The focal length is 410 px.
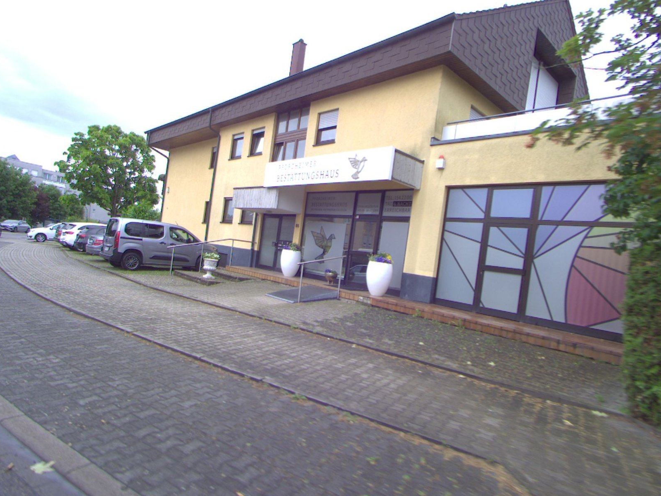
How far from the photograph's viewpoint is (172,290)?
34.7 feet

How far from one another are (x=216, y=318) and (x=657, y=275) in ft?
21.9

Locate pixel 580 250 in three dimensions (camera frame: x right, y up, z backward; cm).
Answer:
(490, -4, -818)

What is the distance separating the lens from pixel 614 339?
763cm

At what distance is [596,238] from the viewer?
8.03 metres

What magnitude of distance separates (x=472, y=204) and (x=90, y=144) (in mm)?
33920

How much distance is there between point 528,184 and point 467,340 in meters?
3.78

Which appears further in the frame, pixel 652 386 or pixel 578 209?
pixel 578 209

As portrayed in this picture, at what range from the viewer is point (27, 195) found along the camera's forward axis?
181 ft

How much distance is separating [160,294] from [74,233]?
48.7 ft

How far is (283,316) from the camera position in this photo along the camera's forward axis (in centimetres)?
833

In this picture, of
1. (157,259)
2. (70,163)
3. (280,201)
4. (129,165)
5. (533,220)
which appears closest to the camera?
(533,220)

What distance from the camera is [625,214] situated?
17.0 ft

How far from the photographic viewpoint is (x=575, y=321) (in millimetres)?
8119

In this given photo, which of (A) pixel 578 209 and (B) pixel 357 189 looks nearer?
(A) pixel 578 209

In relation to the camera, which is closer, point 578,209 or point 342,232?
point 578,209

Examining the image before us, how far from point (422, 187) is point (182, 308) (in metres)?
6.61

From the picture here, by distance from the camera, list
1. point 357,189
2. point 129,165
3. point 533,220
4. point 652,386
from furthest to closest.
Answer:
point 129,165
point 357,189
point 533,220
point 652,386

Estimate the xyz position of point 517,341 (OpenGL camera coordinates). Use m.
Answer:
(3.37, -1.63, -7.44)

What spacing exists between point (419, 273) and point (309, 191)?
5.32 metres

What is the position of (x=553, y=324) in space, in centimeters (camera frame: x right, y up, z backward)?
(449, -149, -835)

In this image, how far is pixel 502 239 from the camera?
9.30 metres

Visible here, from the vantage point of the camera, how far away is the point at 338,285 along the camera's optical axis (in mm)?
12444
